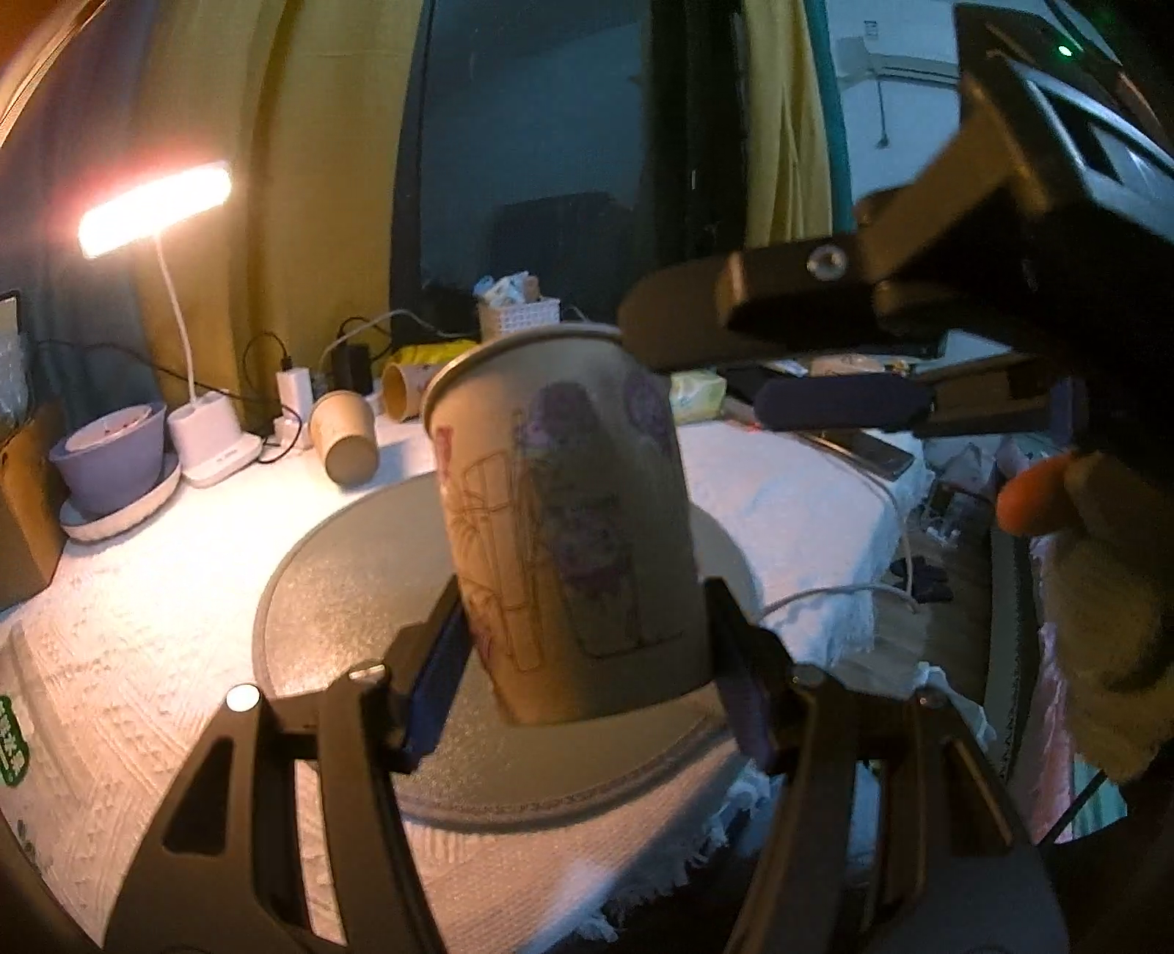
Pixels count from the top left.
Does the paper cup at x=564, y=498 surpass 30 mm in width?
yes
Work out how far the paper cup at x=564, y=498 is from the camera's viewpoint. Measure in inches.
Maybe 3.4 in.
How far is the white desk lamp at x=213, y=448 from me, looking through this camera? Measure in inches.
Maybe 15.2 in.
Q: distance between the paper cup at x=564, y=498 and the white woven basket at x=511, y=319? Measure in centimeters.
They're about 56.4 cm apart.
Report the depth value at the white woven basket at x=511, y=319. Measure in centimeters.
It's 59.5 cm away.
